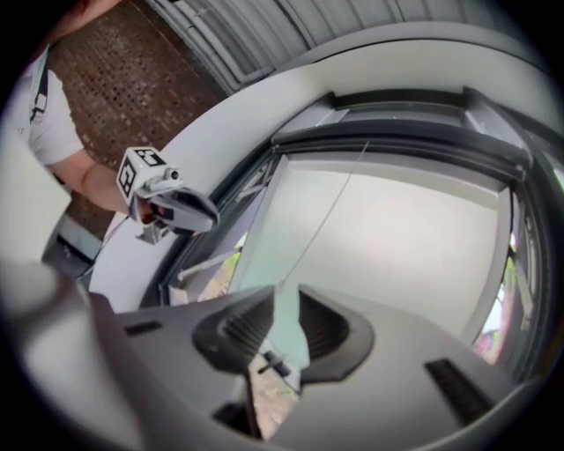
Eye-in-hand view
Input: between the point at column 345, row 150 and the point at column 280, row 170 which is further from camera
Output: The point at column 280, row 170
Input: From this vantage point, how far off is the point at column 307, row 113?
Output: ~0.632 meters
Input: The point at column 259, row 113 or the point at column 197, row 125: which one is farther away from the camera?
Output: The point at column 259, row 113
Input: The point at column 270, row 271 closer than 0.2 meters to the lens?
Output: Nope
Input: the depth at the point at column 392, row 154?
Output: ~0.267 meters
